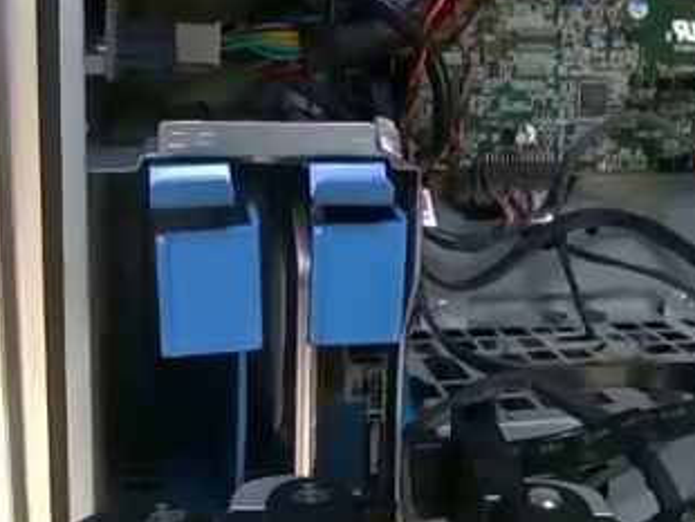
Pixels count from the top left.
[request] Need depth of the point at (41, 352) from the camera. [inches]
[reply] About 12.6 in
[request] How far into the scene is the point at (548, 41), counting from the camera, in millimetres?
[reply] About 327 mm
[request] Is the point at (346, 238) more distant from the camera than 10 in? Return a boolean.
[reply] False
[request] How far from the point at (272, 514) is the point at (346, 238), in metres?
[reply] About 0.082 m
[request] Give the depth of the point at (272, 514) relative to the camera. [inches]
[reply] About 4.3 in
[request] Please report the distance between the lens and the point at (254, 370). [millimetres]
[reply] About 222 mm
